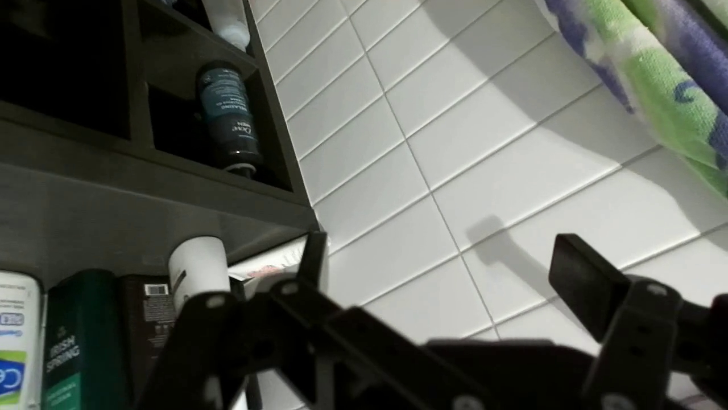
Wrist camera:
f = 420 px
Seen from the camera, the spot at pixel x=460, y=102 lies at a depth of 461 millimetres.
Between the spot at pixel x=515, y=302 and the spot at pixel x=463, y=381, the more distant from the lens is the spot at pixel x=515, y=302.
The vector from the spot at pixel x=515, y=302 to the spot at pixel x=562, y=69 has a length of 228 millimetres.
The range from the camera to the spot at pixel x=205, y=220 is 408 millimetres.
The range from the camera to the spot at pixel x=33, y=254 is 363 millimetres.
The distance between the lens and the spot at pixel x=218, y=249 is 437 millimetres.
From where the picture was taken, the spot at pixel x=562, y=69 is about 405 millimetres away.
